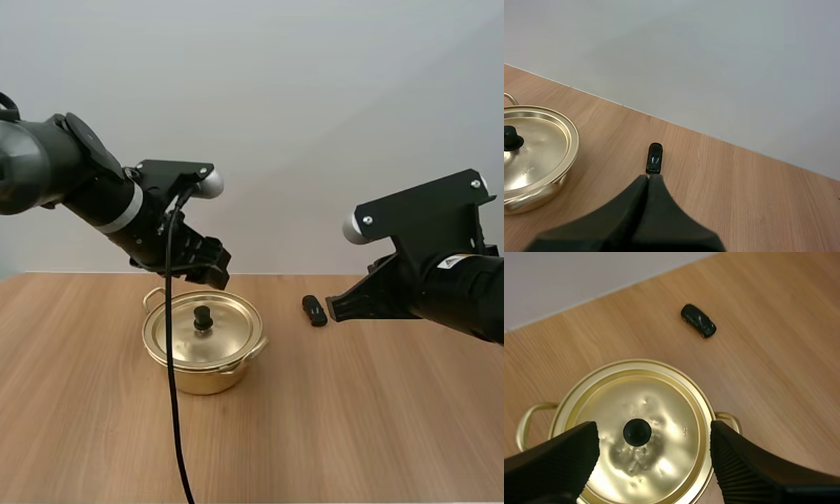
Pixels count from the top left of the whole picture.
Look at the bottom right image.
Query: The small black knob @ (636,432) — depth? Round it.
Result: 19 cm
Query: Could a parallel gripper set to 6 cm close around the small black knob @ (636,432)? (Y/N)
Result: Y
